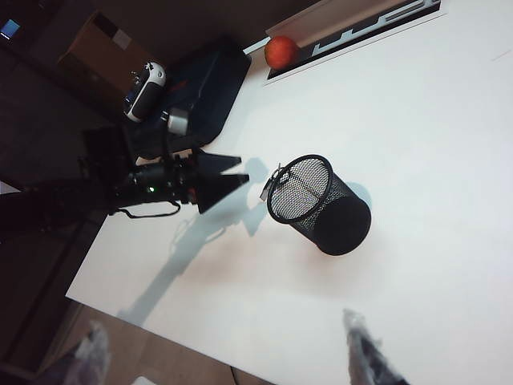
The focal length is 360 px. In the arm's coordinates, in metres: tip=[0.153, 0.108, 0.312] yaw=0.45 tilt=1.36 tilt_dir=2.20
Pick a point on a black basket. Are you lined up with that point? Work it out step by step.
Black basket: at (309, 198)
Spot straight below the gripper: below the picture
Error right in the picture: about -0.112 m
Error up in the picture: about 0.269 m
Picture right, in the arm's axes = (cos(yaw), sin(yaw)) = (cos(0.45), sin(0.45)) = (0.900, 0.435)
Picture up, in the arm's axes = (-sin(yaw), cos(yaw)) = (-0.435, 0.900)
Move = error right * picture right + error up * picture up = -0.112 * (0.900, 0.435) + 0.269 * (-0.435, 0.900) = (-0.218, 0.193) m
New position = tip + move = (0.153, 0.108) + (-0.218, 0.193) = (-0.065, 0.301) m
Distance to move = sqrt((-0.218)^2 + 0.193^2) = 0.291 m
Lined up (within 0.02 m)? 0.291 >= 0.02, so no
